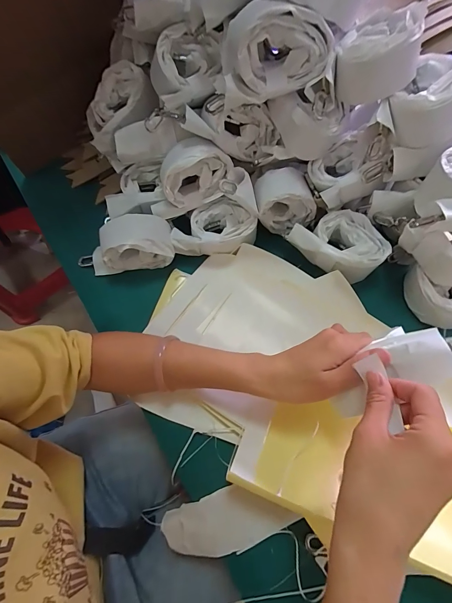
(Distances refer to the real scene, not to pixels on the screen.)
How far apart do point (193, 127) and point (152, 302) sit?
0.220m

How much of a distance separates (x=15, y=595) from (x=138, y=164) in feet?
1.539

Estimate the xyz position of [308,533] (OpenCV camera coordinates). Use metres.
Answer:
(0.082, 0.230, 0.311)

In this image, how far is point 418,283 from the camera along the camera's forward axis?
14.83 inches

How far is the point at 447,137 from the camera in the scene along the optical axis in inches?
12.63

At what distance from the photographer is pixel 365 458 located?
21.1 cm

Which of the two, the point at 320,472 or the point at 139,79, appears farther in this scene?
the point at 139,79

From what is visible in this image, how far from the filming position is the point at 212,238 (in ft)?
1.334

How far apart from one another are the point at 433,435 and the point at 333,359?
0.095 m

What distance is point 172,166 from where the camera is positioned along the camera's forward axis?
0.374 meters

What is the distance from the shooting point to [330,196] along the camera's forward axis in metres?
0.382

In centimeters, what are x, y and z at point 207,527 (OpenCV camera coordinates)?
(-1.9, 24.2, 33.5)

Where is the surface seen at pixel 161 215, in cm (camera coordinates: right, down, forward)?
(-8.7, -11.5, 41.9)

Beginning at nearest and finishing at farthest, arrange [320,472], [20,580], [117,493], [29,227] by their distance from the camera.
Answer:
[20,580], [320,472], [117,493], [29,227]

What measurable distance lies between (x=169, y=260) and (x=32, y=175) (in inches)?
12.08

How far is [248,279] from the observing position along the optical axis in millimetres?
418

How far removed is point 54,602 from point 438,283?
1.548 ft

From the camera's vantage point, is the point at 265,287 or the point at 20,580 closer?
the point at 20,580

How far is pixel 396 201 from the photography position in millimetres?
375

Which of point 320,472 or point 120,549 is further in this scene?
point 120,549

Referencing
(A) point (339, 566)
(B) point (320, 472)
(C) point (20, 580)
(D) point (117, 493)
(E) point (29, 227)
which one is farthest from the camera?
(E) point (29, 227)

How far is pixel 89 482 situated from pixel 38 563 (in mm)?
182

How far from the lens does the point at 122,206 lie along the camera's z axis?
1.466 ft
